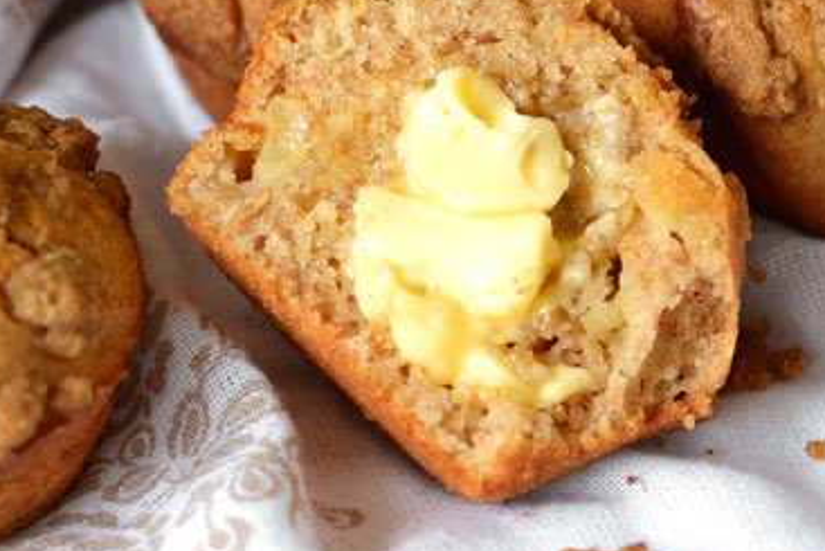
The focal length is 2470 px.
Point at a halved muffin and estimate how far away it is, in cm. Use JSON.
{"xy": [477, 223], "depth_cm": 27.0}
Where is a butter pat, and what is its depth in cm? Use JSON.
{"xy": [464, 239], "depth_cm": 27.0}
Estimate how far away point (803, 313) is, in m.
0.30
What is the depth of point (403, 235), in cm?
27.3
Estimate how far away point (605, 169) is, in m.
0.28
